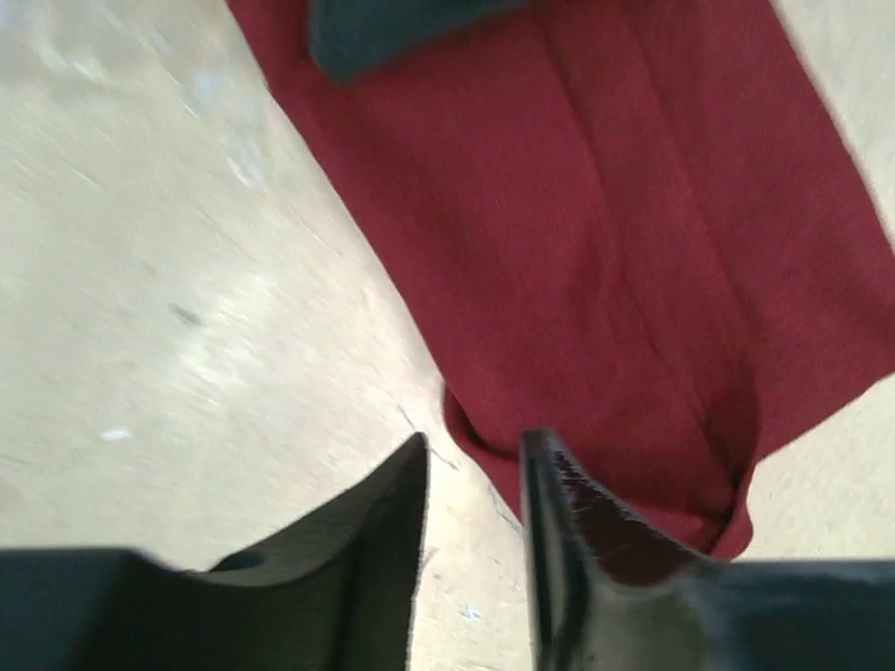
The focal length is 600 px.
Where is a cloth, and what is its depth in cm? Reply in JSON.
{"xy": [590, 168], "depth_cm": 19.8}
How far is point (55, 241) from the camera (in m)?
0.200
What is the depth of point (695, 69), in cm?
19.5
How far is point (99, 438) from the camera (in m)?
0.217
